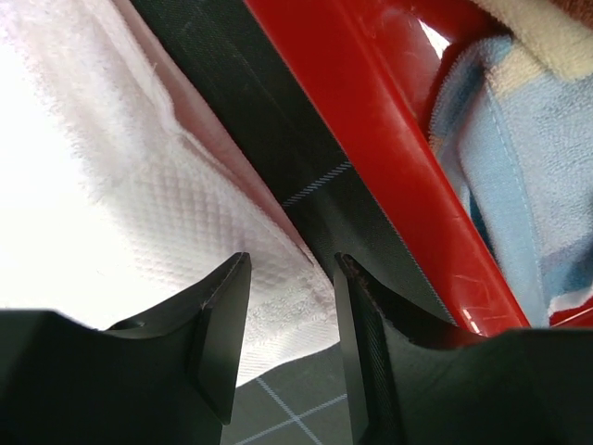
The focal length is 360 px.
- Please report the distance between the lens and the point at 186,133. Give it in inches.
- About 5.3 inches
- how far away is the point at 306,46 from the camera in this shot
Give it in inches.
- About 2.5 inches
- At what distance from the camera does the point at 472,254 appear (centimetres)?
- About 7.5 centimetres
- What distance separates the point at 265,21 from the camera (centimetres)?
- About 6.3 centimetres
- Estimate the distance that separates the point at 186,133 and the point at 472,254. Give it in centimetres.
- About 10.7 centimetres
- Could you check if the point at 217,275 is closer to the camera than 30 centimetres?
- Yes
